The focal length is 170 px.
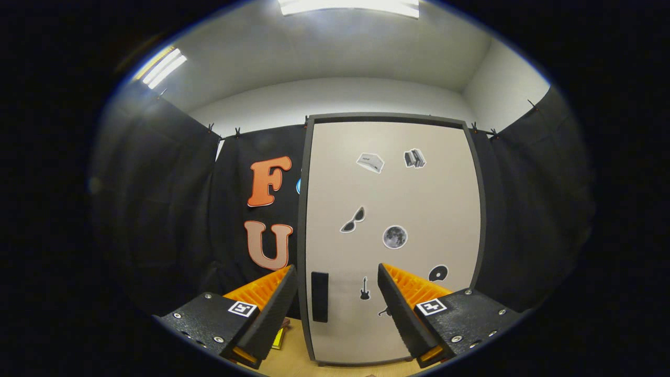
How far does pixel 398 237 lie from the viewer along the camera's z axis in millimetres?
272

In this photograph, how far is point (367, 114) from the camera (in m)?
0.32

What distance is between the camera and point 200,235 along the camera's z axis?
84.9cm

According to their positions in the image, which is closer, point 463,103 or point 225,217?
point 225,217

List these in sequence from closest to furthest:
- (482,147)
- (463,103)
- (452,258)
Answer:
1. (452,258)
2. (482,147)
3. (463,103)

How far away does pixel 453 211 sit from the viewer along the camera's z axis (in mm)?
267

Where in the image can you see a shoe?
[279,337]

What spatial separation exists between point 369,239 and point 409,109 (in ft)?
5.31

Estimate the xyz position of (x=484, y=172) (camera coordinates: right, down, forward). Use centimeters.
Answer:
(85.0, -15.4, 73.6)

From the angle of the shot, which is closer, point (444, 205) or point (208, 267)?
point (444, 205)

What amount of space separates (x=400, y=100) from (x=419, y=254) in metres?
1.70

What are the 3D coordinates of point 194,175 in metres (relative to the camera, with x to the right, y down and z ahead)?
(-1.003, -0.160, 0.860)

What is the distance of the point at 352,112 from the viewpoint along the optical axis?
329mm

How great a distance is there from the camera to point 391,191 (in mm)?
290

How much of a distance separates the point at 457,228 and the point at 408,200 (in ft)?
0.39

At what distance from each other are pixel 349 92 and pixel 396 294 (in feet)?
6.01

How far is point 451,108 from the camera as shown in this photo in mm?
1300

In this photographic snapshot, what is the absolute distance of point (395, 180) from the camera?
292mm
